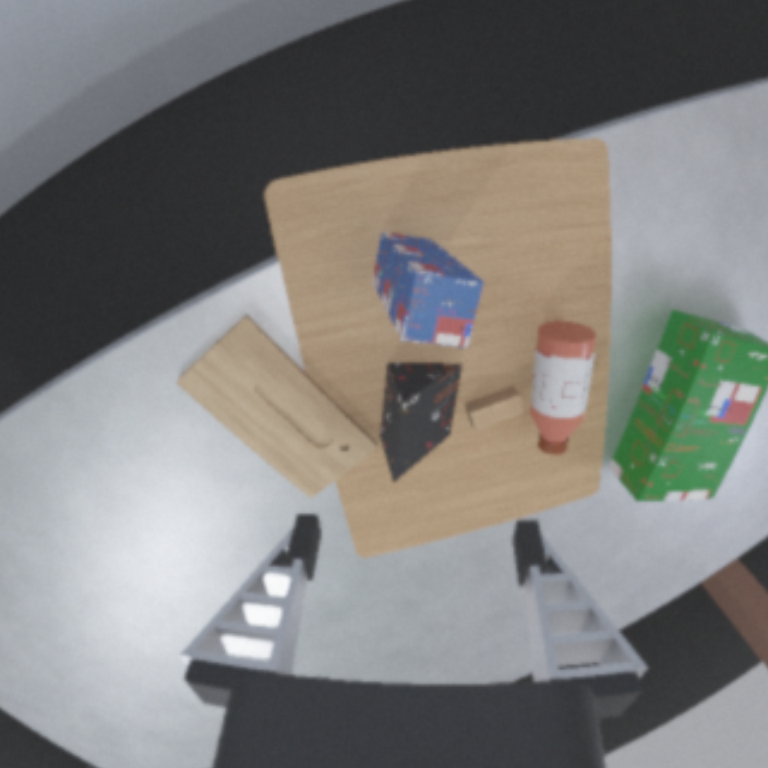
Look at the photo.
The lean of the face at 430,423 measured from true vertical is 44 deg.
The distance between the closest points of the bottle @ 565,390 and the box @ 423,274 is 109 mm.
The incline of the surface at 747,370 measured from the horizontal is 0 deg.
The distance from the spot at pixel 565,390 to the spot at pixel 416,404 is 137 mm.
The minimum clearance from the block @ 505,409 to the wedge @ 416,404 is 8 mm.
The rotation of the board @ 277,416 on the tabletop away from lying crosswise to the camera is 51 deg.
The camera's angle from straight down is 28 deg.
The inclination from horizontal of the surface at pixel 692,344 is 89 deg.
